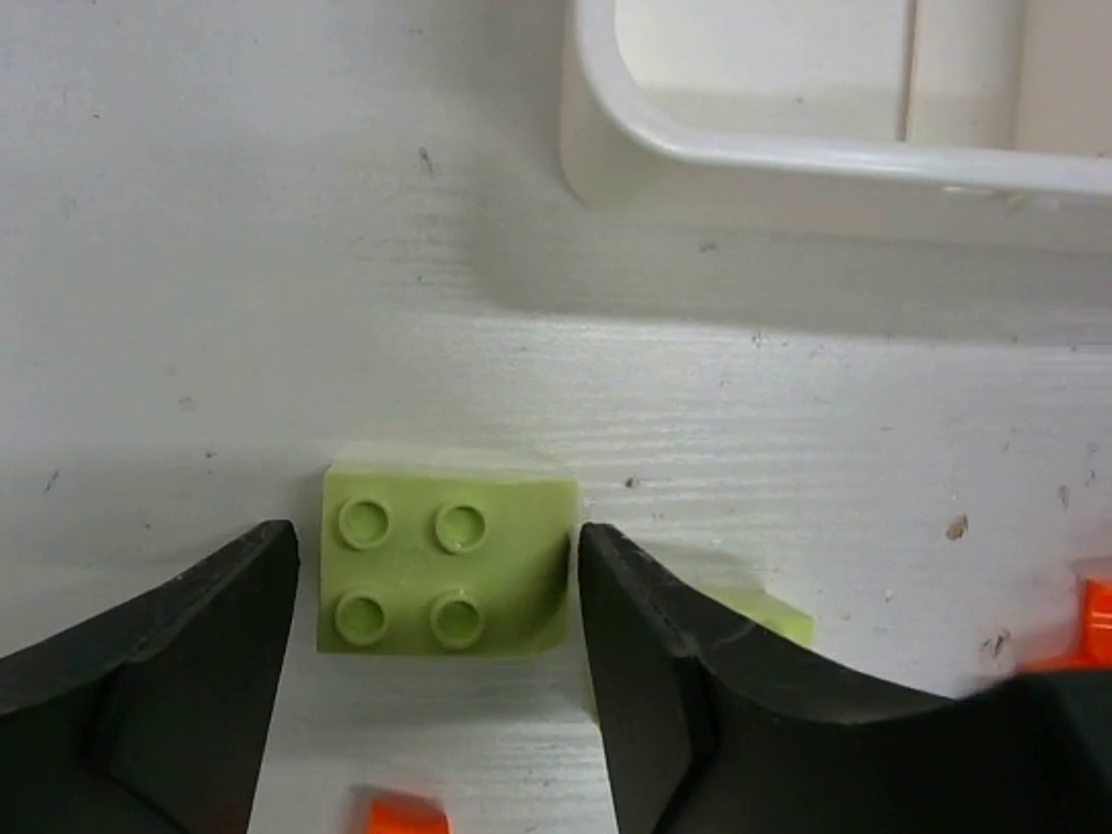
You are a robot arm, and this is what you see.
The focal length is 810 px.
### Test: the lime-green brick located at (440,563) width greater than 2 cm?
yep

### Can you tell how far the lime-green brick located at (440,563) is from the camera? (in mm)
145 mm

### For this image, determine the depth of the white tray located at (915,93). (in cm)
15.5 cm

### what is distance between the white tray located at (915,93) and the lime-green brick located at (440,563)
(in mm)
129 mm

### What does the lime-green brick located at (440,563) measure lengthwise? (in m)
0.045 m

